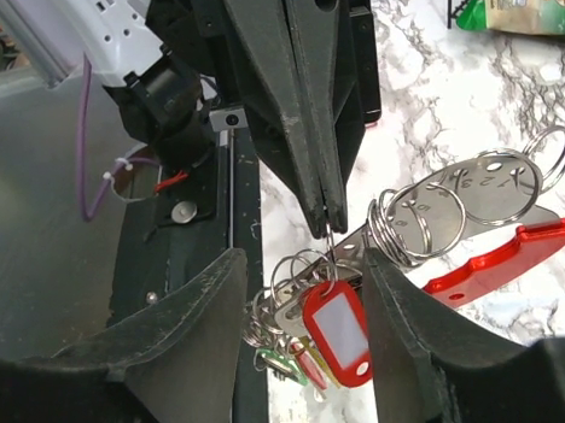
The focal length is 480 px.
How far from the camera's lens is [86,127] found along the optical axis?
0.691 metres

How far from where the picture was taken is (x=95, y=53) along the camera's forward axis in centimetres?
44.1

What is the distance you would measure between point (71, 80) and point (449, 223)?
0.773m

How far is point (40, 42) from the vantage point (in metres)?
0.752

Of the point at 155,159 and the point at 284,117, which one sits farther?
the point at 155,159

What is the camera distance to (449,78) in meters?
0.552

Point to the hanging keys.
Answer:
(304, 266)

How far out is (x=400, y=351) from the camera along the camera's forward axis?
7.0 cm

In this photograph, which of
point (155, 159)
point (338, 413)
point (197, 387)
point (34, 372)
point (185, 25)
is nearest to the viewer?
point (34, 372)

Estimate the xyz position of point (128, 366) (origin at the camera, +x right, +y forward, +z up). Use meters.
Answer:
(-0.019, 0.060, -0.019)

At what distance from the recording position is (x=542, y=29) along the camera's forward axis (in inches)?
20.12

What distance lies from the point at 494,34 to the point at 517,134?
0.584ft

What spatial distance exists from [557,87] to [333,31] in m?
0.452

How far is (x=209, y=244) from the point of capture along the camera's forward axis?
20.00 inches

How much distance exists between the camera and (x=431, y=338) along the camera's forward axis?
0.077 metres

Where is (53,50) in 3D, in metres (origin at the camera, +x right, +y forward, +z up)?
(-0.361, 0.769, 0.257)

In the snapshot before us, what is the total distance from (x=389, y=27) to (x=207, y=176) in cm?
33.1

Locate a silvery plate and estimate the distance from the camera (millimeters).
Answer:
[482,187], 155 millimeters

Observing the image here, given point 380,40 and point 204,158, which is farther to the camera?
point 380,40
